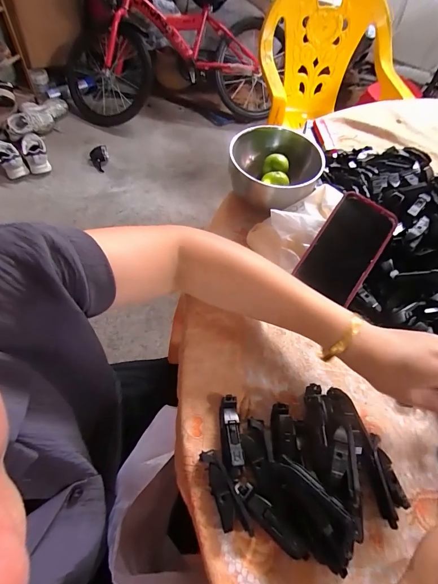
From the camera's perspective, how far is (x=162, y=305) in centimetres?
119.5

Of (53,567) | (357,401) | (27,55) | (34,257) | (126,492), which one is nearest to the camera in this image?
(34,257)

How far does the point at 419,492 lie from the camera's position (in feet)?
0.996

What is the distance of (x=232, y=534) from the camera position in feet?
0.913

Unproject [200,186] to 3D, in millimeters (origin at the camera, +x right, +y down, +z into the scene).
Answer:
(-96, -539, 1613)

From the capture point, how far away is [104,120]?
5.171ft

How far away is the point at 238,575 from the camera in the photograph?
0.263 meters

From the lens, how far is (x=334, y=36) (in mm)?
1150

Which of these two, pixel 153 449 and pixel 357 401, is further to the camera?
pixel 153 449

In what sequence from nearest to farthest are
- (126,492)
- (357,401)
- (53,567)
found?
(53,567)
(357,401)
(126,492)

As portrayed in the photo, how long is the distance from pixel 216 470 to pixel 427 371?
0.201 m

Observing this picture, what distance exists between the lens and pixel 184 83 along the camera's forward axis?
161.9 cm

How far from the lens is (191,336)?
361 millimetres

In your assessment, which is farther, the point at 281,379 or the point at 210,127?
the point at 210,127

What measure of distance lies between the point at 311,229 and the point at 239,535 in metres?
0.335

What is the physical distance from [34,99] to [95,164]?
43.3 centimetres

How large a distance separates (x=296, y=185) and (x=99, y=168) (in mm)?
1331

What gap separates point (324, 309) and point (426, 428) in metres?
0.174

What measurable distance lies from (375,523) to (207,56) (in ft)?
6.209

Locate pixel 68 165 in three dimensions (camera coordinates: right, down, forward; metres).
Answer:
(-0.685, -0.573, 1.437)

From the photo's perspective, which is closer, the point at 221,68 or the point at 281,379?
the point at 281,379

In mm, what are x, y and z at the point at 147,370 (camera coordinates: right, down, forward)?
(-134, 148, 596)

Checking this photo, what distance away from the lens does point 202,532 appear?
27.7 centimetres
